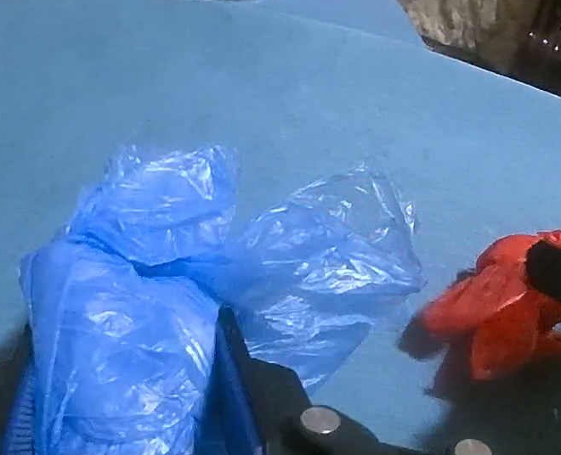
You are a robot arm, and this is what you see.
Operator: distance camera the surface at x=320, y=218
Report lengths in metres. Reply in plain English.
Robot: Depth: 0.135 m.
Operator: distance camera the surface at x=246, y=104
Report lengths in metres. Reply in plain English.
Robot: Depth: 0.306 m.
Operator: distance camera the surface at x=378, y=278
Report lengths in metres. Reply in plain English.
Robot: Depth: 0.130 m.
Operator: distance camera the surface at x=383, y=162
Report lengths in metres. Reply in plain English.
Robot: Depth: 0.295 m.
